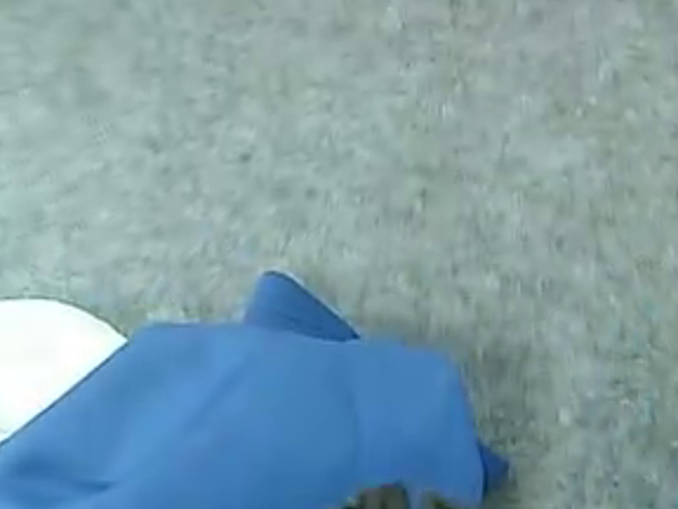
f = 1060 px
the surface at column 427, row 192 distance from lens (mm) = 402
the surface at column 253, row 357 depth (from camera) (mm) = 291
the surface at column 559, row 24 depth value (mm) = 427
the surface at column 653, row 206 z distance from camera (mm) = 387
